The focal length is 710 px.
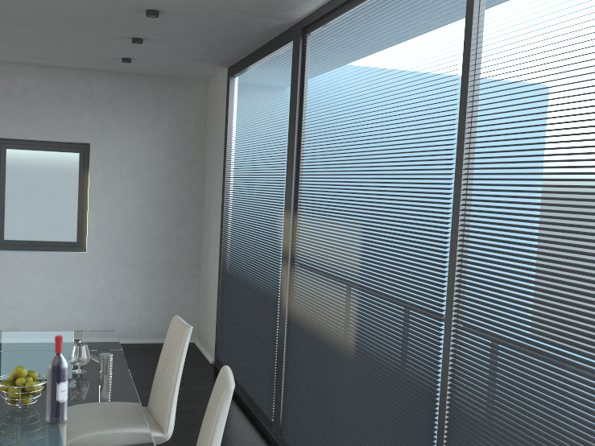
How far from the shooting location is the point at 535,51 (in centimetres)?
227

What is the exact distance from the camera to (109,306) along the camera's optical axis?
7.08 metres

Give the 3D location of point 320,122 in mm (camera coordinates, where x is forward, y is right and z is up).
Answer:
(4068, 126, 567)

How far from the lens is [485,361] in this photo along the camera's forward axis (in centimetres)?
246

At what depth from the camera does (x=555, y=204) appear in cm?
215

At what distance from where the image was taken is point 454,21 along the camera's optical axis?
272cm

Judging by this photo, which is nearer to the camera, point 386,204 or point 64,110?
point 386,204

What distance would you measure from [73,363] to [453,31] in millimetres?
2209

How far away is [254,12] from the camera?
4318 mm

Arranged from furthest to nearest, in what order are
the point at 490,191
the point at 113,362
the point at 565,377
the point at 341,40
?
the point at 341,40 > the point at 113,362 > the point at 490,191 > the point at 565,377

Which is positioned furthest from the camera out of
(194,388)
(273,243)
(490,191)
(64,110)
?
(64,110)

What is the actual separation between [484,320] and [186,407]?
3.27 metres

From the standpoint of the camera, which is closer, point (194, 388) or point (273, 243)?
point (273, 243)

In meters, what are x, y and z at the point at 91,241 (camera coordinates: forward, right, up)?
(6.98, -2.05, -0.19)

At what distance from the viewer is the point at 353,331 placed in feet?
11.6

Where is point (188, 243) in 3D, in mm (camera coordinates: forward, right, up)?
(7299, -1120, -212)

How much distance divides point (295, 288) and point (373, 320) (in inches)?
46.0

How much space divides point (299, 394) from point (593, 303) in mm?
2501

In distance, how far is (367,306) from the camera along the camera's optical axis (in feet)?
11.3

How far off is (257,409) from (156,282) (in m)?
2.52

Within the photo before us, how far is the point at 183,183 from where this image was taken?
7245mm

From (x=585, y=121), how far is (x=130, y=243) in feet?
18.6
